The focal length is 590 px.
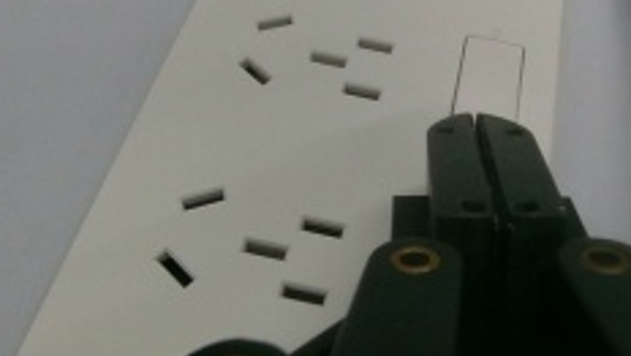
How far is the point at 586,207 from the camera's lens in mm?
137

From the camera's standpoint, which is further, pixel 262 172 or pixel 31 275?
pixel 31 275

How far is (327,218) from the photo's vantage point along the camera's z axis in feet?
0.373

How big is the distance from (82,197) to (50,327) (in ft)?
0.147

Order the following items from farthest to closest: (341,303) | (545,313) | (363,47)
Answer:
(363,47)
(341,303)
(545,313)

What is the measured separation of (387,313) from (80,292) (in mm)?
67

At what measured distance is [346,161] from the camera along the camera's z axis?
119 mm

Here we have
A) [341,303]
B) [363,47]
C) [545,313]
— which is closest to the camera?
[545,313]

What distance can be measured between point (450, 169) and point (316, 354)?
0.034m

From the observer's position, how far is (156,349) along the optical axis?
0.106 meters

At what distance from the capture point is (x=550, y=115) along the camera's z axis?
0.398ft

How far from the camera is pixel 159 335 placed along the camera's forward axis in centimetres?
10.7

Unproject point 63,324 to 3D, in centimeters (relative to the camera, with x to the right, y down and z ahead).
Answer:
(-4.1, 2.4, 10.9)

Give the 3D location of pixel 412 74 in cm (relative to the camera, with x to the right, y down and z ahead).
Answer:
(2.1, -2.3, 12.7)

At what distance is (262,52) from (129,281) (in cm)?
5.4

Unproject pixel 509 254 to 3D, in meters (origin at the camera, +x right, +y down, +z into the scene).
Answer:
(0.025, 0.010, 0.074)

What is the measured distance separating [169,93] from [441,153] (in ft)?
0.210

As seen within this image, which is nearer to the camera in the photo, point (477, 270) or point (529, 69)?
point (477, 270)

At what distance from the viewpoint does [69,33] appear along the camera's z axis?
16.8 centimetres

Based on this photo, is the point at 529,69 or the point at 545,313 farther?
the point at 529,69

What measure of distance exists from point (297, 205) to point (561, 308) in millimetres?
58

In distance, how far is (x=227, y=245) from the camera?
0.113 metres

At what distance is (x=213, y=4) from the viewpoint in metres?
0.139
